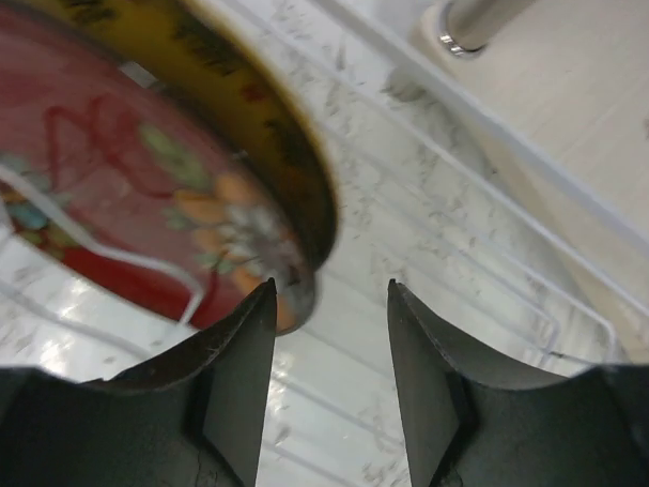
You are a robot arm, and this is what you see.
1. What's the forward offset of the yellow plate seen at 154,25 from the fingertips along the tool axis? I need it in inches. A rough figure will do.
1 in.
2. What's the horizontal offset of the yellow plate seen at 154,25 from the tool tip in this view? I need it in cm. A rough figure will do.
4 cm left.
